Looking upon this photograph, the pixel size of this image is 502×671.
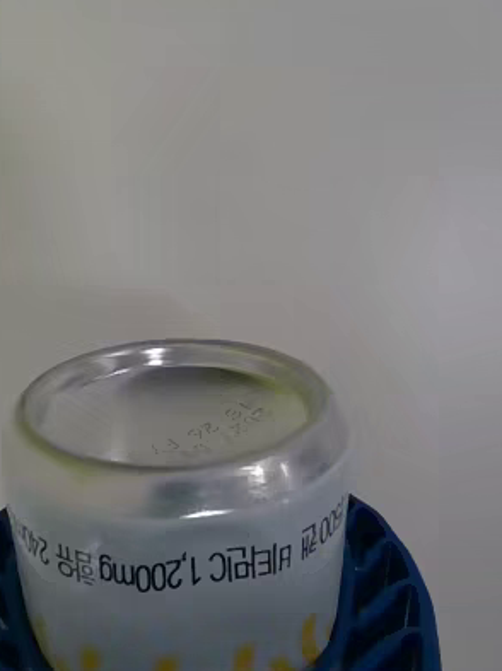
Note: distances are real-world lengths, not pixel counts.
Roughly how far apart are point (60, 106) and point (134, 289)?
5.8 cm

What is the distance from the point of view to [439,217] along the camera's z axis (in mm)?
190

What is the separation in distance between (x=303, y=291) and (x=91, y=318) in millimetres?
62

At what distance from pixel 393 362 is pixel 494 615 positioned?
0.077m

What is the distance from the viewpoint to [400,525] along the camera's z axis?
198 mm

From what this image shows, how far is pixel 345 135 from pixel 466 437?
0.091m

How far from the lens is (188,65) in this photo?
18.7 cm

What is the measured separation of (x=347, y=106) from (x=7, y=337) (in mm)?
119

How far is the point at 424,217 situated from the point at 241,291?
0.055 m

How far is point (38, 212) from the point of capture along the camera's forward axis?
19.0 centimetres

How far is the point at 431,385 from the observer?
19.4 cm

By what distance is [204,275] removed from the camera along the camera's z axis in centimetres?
19.2

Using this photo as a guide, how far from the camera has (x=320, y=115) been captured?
0.188 metres

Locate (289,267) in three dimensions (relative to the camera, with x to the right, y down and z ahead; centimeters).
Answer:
(1.1, -2.0, 19.2)

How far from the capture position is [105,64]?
18.7 cm

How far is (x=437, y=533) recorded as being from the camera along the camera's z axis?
198 mm

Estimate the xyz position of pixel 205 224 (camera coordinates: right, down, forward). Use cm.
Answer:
(-1.3, -3.2, 19.1)

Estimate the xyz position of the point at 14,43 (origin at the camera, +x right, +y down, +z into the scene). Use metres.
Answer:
(-0.069, -0.086, 0.186)
